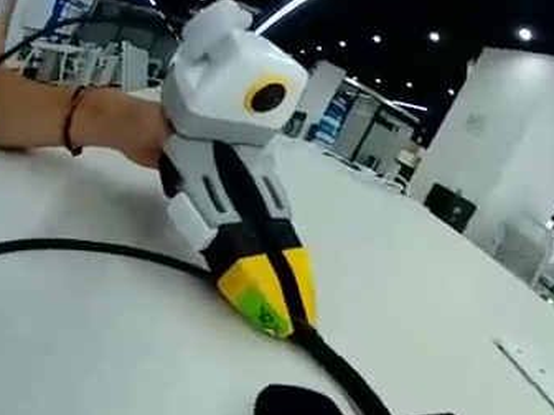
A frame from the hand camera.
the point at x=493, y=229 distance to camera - 2.449 metres
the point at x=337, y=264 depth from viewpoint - 0.328 metres
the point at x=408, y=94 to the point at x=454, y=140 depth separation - 2.569 metres
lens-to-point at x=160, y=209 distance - 0.283 metres
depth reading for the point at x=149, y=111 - 0.236 metres
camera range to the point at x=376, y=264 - 0.377 metres
